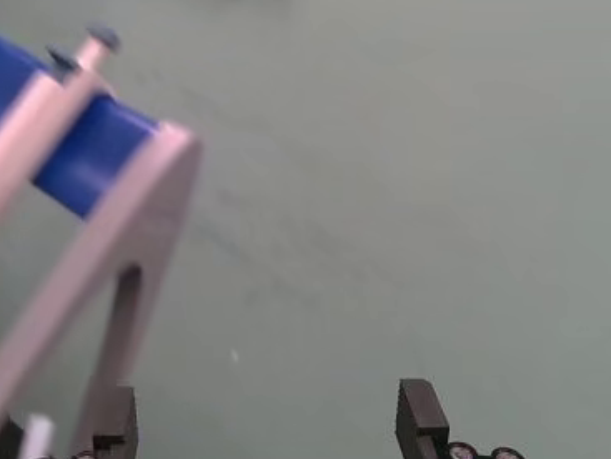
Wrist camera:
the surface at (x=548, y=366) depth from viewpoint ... 66.0 centimetres
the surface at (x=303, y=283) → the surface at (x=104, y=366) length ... 34.8 centimetres
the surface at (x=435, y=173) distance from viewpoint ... 70.1 centimetres
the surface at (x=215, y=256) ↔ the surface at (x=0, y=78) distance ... 40.4 centimetres
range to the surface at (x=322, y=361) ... 72.4 centimetres
